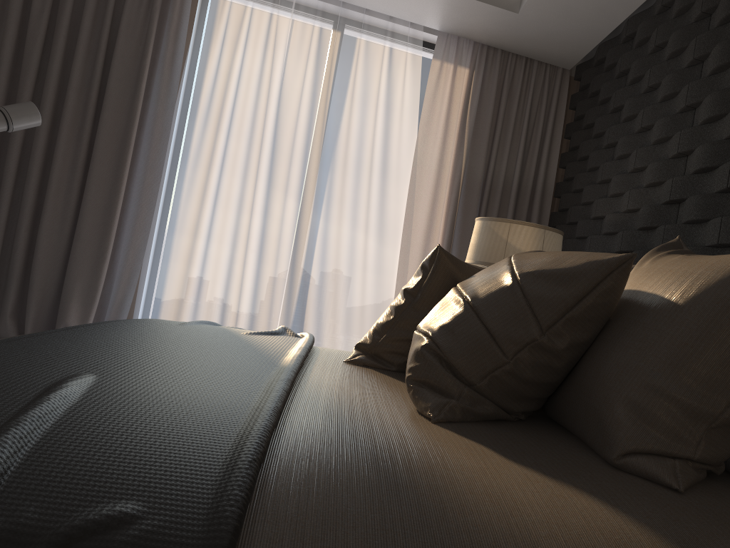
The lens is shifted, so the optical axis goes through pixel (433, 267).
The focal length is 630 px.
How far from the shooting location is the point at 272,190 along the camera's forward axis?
376 centimetres

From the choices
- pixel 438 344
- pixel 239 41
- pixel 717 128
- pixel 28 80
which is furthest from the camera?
pixel 239 41

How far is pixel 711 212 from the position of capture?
7.53 feet

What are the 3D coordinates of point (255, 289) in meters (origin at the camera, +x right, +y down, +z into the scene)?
(-1.08, 0.13, 3.80)

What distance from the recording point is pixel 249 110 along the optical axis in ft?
12.3

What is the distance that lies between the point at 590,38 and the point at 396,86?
122 centimetres

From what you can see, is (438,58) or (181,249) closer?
(181,249)

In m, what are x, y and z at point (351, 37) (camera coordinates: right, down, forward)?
(-0.51, -1.43, 3.90)

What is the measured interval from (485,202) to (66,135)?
96.3 inches

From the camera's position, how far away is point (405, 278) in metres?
4.03

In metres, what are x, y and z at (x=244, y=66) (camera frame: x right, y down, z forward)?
(-1.12, -1.19, 3.71)

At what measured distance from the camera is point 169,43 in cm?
355

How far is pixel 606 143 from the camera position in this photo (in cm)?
340

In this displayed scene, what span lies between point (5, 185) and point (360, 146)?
6.34ft

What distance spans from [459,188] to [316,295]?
113cm

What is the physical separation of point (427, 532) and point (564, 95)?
397cm

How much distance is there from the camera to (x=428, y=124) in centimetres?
404

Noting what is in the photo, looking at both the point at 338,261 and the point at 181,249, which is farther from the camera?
the point at 338,261

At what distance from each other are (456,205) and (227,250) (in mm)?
1439

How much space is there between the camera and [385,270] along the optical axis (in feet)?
13.2

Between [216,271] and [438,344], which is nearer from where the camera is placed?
[438,344]

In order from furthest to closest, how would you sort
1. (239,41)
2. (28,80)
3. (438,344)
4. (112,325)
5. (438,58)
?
(438,58) > (239,41) > (28,80) > (112,325) > (438,344)

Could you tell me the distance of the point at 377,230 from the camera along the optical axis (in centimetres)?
402
